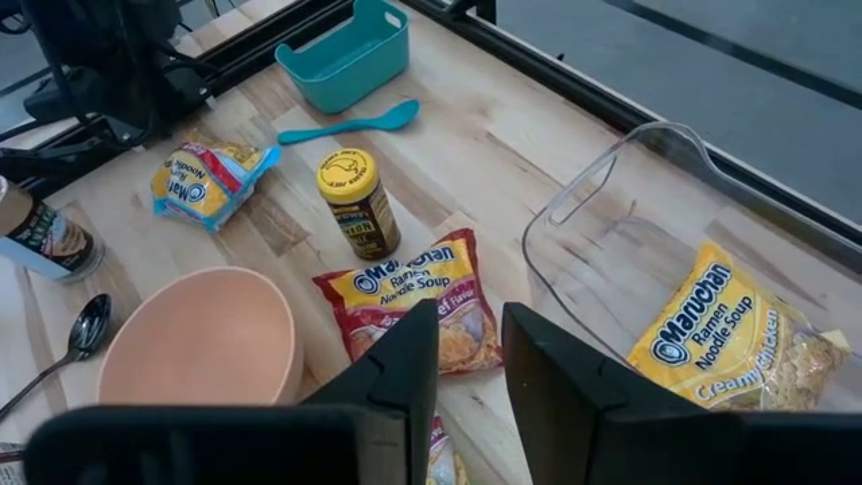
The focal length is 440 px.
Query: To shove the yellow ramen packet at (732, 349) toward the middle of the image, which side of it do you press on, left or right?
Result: Right
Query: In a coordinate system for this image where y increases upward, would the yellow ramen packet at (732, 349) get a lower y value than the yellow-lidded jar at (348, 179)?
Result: Yes
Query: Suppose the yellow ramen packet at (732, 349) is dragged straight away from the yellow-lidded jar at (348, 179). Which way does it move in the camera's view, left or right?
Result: Right
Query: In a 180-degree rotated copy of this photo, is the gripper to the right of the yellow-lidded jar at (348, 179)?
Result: No
